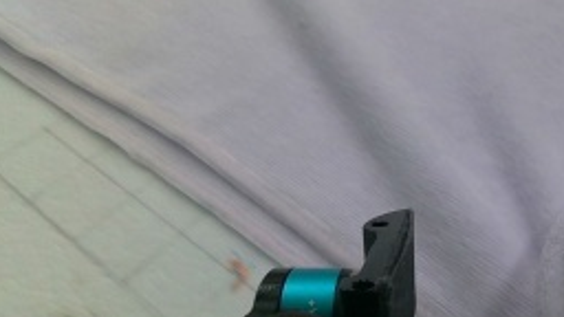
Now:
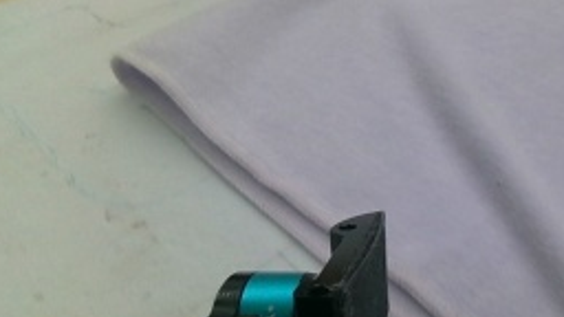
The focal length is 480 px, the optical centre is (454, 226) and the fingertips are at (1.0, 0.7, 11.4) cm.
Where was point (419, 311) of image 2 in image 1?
[215, 179]
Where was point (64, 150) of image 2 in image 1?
out of view
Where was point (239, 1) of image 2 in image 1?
out of view
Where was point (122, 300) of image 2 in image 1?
out of view
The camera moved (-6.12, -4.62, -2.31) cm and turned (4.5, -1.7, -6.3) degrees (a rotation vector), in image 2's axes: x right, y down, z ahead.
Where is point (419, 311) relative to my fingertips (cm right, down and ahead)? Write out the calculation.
In image 1: (215, 179)
Lens distortion: small
Without the rotation = (215, 179) rotated by (-4.5, 1.7, 6.3) degrees = (238, 193)
Parallax in x = 238 - 419 = -181 px
Pixels from centre = 238 - 454 = -216 px
Depth = (focal length × move right - pixels from centre × move ahead) / parallax = (480 × (-6.12) - (-216) × (-2.31)) / (-181) = (-2937.6 - 498.96) / (-181) = -3436.56 / (-181) = 19.0 cm
Right of the camera = (x - centre x) × depth / focal length = (419 - 454) × 19.0 / 480 = -1.4 cm
Down from the camera = (y - centre y) × depth / focal length = (311 - 226) × 19.0 / 480 = 3.4 cm
From the fingertips = (right, down, depth) - fingertips = (-1.4, 3.4, 19.0) - (1.0, 0.7, 11.4) = (-2.4, 2.7, 7.6) cm
Would closing now pinch that exact spot? no
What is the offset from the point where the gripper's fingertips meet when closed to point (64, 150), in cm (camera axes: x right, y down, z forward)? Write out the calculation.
In image 1: out of view, so can't triangulate
Depth ≈ 21.8 cm
Right of the camera ≈ -17.9 cm
Down from the camera ≈ -3.5 cm
From the fingertips = (right, down, depth) - fingertips = (-17.9, -3.5, 21.8) - (1.0, 0.7, 11.4) = (-18.9, -4.2, 10.4) cm
Would closing now pinch that exact spot? no
